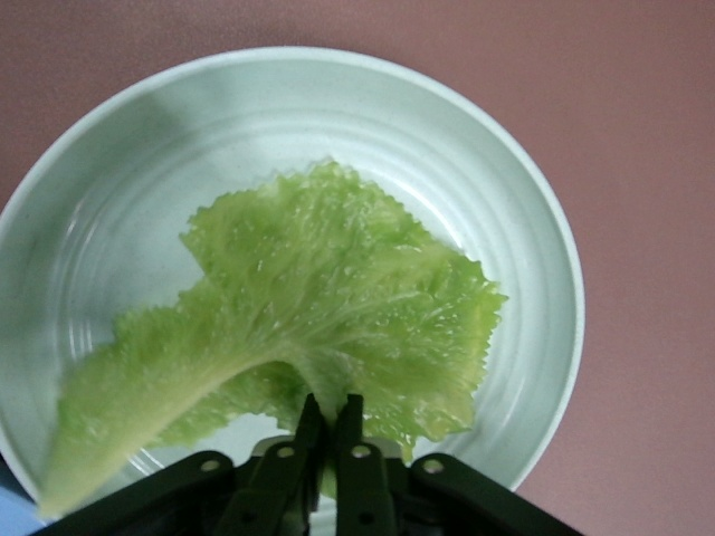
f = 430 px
1. How far is the lettuce located at (301, 334) from where the picture was taken? In meters, please.
0.15 m
2. What's the depth to the spot at (229, 198)? In meters, please.
0.15 m
3. Looking at this photo, what's the depth of the spot at (336, 137)? In meters, please.
0.14 m
4. Using depth, how far is the spot at (370, 112) from the lettuce located at (301, 334)? In meters, please.
0.08 m
5. Is the camera more than 0.26 m away from the spot at (22, 79)? Reply YES or NO.
NO
